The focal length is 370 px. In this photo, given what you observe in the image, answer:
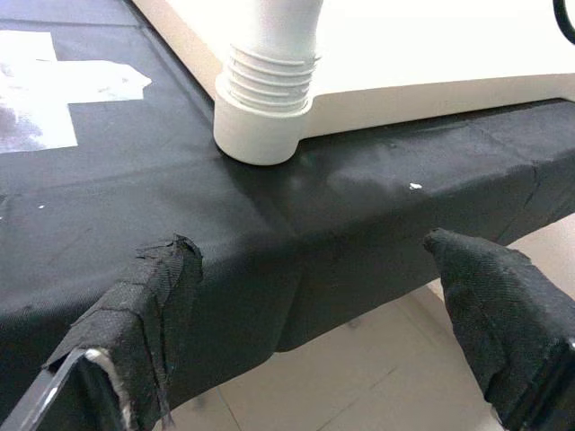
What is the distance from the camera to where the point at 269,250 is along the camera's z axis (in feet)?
0.562

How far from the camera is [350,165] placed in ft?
0.759

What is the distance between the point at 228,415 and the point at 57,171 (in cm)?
74.6

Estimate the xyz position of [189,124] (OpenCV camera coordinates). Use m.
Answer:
(-0.062, -0.056, 0.226)

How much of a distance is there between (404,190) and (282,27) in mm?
118

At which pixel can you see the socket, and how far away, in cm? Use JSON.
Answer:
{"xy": [265, 109], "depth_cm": 18.5}

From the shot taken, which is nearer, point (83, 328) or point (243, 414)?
point (83, 328)

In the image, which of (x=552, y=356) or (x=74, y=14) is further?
(x=74, y=14)

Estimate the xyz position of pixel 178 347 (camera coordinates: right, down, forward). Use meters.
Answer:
(-0.025, 0.031, 0.084)

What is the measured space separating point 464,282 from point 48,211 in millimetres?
164

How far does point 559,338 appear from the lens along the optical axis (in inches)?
2.44

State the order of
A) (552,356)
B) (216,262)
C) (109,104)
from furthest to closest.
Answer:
(109,104), (216,262), (552,356)

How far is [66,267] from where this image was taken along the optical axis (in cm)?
14.1

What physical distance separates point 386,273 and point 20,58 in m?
0.276

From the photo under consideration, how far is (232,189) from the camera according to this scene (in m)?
0.193

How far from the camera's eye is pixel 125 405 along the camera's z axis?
0.064 metres

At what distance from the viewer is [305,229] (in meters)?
0.183

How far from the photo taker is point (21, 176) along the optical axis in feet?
0.553
